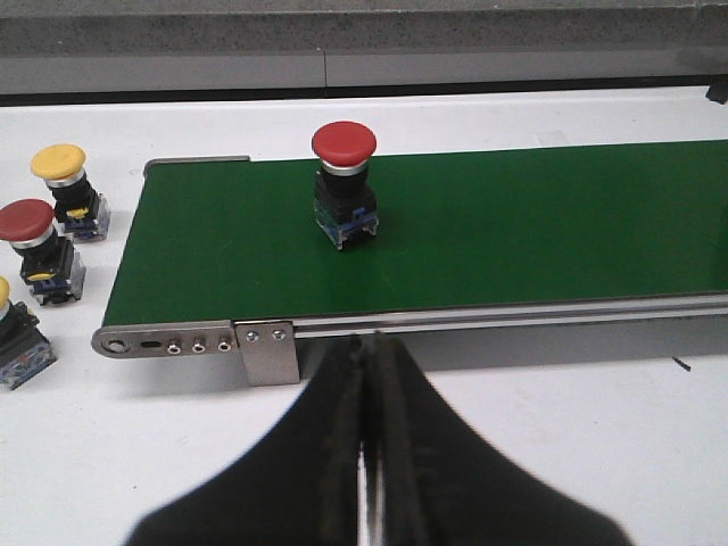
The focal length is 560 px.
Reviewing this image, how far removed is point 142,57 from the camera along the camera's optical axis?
22.19 inches

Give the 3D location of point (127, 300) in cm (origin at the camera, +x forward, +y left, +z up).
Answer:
(33.2, 14.0, -3.1)

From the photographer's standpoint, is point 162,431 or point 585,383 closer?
point 162,431

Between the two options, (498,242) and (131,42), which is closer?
(498,242)

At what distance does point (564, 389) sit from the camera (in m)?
0.37

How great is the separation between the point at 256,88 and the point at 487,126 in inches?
9.82

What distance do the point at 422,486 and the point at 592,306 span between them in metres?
0.30

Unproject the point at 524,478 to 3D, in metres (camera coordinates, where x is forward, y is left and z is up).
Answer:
(0.068, -0.019, -0.028)

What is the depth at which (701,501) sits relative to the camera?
0.32 metres

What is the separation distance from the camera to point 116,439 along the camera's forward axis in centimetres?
34.6

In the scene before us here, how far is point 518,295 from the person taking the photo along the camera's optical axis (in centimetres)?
33.8

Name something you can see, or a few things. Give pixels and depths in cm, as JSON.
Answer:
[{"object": "red mushroom-capped push button", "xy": [344, 183], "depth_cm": 32.9}, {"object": "green conveyor belt", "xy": [546, 243], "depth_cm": 36.7}]

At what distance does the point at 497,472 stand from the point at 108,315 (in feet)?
1.00

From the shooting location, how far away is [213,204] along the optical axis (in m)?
0.39

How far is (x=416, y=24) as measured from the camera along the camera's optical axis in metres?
0.55

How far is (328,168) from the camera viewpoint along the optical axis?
0.32 meters

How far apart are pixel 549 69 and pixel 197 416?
0.50 m

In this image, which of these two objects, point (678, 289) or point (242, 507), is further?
point (678, 289)
